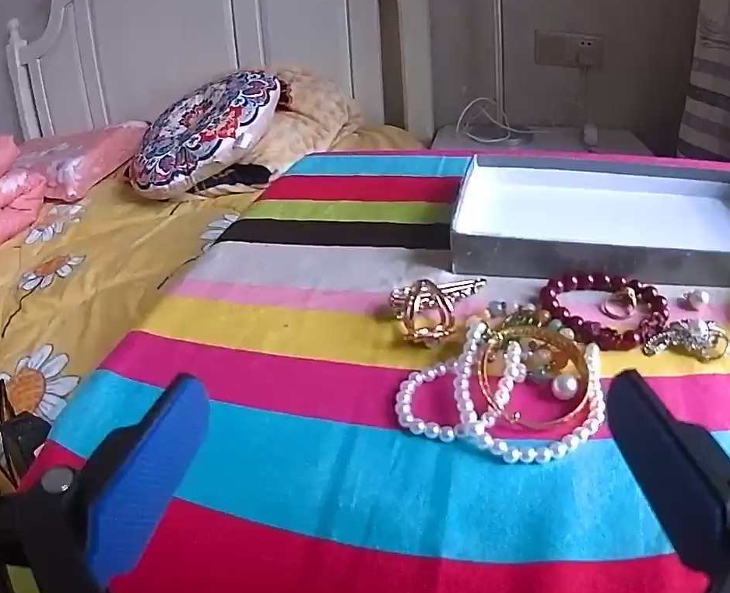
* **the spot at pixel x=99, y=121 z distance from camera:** 138.5 cm
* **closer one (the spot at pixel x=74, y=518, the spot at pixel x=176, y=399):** the spot at pixel x=74, y=518
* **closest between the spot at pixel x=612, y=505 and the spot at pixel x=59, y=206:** the spot at pixel x=612, y=505
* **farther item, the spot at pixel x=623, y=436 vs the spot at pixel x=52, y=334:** the spot at pixel x=52, y=334
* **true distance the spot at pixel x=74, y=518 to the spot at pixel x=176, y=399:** 4.0 cm
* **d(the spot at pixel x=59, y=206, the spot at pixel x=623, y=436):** 129.3 cm
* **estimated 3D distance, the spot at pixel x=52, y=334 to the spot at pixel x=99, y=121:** 112.9 cm
